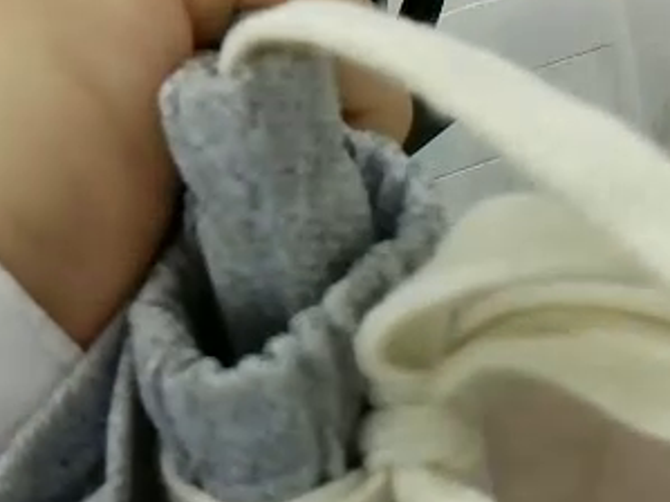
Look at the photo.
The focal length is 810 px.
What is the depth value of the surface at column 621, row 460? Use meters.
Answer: 0.612m
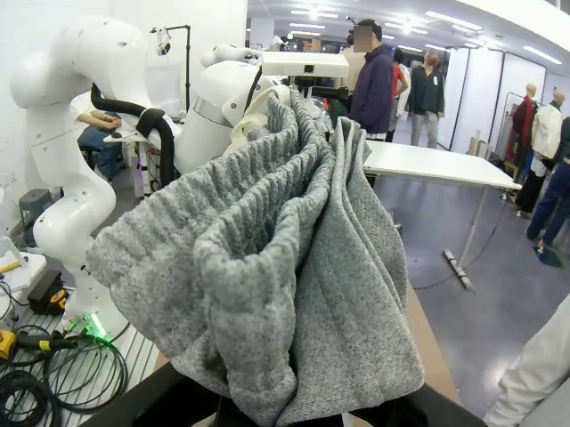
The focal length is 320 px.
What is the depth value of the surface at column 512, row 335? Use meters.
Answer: 1.624m
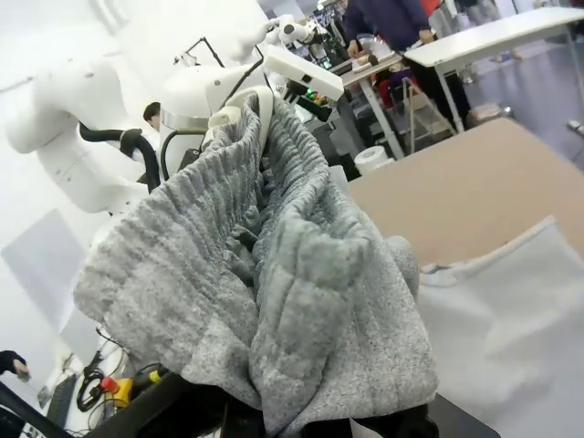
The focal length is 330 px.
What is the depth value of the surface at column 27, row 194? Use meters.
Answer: 2.262m
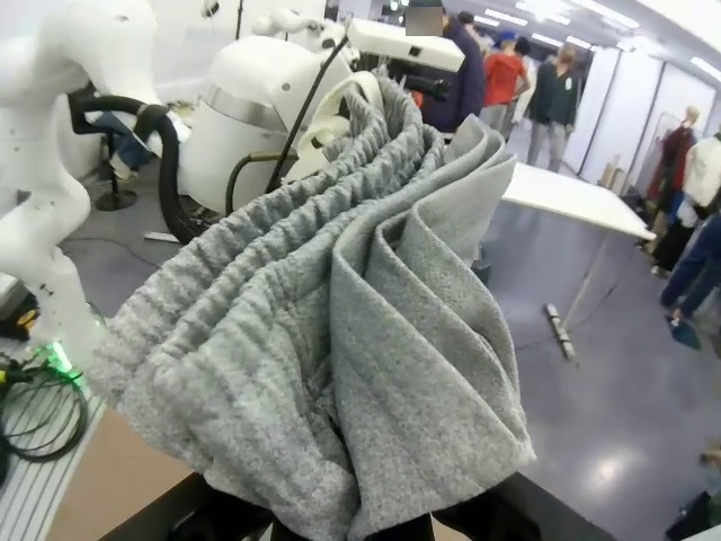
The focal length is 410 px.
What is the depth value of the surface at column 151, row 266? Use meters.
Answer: 2.231m
